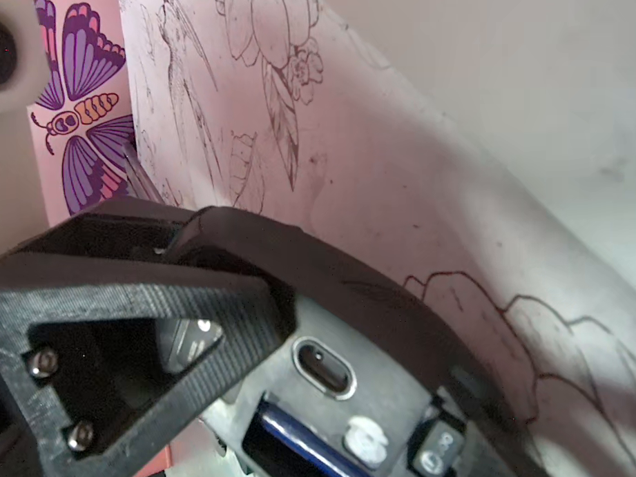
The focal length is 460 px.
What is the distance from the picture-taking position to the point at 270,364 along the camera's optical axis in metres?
0.113

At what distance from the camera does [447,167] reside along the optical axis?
0.116m

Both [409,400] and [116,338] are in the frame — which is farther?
[116,338]

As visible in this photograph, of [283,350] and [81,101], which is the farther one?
[81,101]

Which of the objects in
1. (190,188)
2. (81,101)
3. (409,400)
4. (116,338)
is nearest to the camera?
(409,400)

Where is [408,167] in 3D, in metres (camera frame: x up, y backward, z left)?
(0.018, -0.127, -0.023)

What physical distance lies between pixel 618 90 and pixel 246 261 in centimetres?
7.7

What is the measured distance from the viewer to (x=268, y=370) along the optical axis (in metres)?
0.113

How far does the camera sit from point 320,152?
0.163m

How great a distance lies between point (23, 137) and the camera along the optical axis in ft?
0.458

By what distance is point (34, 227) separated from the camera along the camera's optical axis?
15.0 centimetres

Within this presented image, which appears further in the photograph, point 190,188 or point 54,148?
point 54,148

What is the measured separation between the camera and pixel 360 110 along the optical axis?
139 mm

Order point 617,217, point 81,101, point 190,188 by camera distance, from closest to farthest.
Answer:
point 617,217 → point 190,188 → point 81,101

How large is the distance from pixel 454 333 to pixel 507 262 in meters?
0.019

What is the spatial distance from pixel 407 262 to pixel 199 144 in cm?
19.1

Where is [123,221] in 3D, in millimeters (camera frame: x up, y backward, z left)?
(5, -146, 64)

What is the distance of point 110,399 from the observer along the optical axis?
0.125 m

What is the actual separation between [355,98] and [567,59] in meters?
0.070

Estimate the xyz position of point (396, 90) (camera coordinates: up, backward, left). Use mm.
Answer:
(37, -124, -20)

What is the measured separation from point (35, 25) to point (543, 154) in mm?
138

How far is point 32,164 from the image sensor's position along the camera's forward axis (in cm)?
14.5

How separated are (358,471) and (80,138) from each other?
1.812 feet
